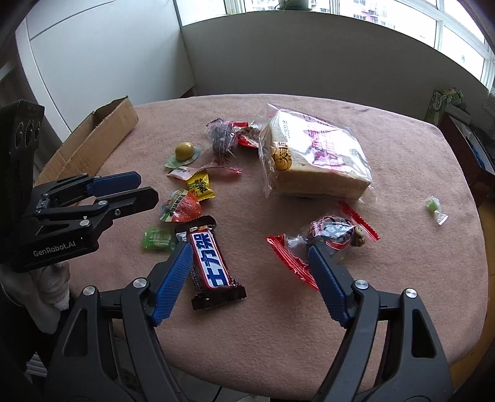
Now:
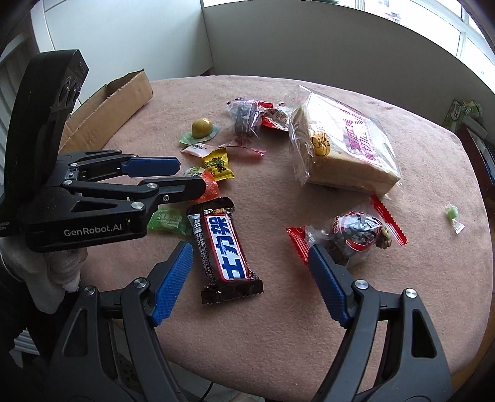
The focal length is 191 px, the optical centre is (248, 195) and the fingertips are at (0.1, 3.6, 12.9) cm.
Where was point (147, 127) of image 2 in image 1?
[135, 153]
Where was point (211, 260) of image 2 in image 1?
[197, 272]
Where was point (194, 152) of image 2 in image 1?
[178, 175]
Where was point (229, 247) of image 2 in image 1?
[212, 259]
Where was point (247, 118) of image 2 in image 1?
[223, 140]
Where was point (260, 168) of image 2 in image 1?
[238, 185]
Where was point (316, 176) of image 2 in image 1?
[282, 189]
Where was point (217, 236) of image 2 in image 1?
[202, 250]
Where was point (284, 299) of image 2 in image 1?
[266, 302]
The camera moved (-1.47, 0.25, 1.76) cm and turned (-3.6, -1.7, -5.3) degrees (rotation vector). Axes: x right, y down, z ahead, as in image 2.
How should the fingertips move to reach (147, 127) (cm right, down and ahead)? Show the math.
Same point in image 1: (135, 153)
Lens distortion: too large to triangulate
Estimated depth ≈ 25.9 cm
Right of the camera ≈ -16.0 cm
Down from the camera ≈ -10.8 cm
From the fingertips = (right, down, depth) − fingertips = (-16.0, -10.8, 25.9) − (0.1, 3.6, 12.9) = (-16.1, -14.4, 13.0) cm
Between the fingers? no
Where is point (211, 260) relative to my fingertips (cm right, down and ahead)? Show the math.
Same point in image 1: (197, 272)
Lens distortion: too large to triangulate
Estimated depth ≈ 12.0 cm
Right of the camera ≈ -2.5 cm
Down from the camera ≈ 4.4 cm
From the fingertips = (right, down, depth) − fingertips = (-2.5, 4.4, 12.0) − (0.1, 3.6, 12.9) = (-2.6, 0.8, -0.9) cm
Between the fingers? maybe
